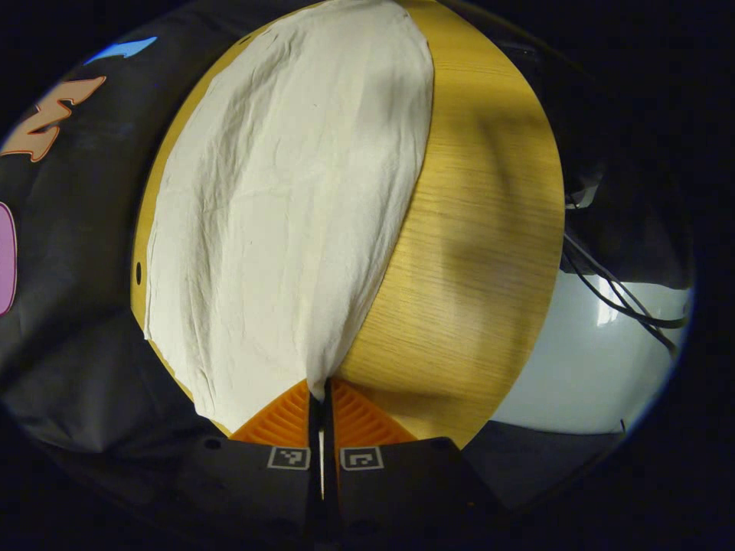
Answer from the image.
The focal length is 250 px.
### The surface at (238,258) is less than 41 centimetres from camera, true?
yes

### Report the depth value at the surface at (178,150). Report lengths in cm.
Somewhere near 27 centimetres.

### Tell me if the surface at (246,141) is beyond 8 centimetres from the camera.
yes

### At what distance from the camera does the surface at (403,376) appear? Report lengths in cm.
Maybe 11 centimetres.

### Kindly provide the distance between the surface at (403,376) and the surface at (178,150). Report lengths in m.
It's about 0.47 metres.

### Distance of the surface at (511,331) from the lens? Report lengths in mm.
Roughly 88 millimetres from the viewpoint.

